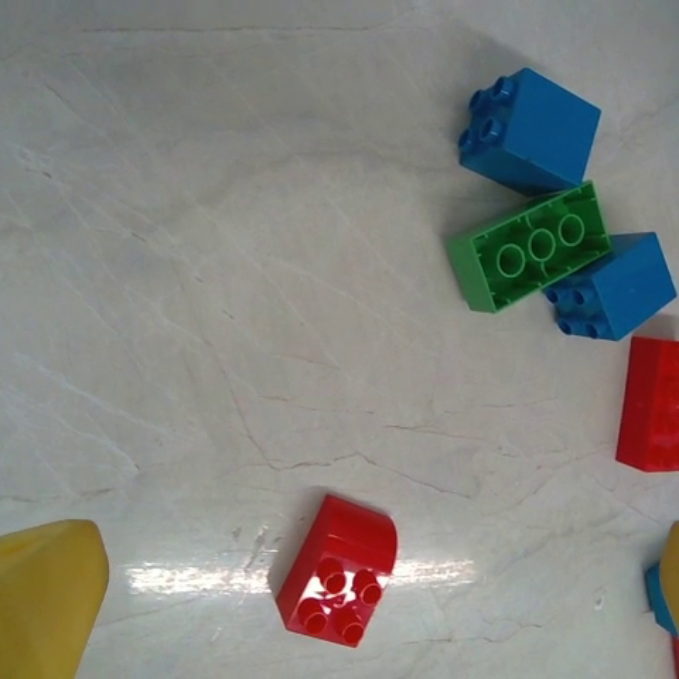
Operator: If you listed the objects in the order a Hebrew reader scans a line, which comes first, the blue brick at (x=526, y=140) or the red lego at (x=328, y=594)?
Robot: the blue brick
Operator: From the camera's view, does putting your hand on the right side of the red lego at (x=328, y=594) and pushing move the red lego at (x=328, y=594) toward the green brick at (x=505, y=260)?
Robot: no
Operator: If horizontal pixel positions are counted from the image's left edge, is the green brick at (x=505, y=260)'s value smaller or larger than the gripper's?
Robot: larger
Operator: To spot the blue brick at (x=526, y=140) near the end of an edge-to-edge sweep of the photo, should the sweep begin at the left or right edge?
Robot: left
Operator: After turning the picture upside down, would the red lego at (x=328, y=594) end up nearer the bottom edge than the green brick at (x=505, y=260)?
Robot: no
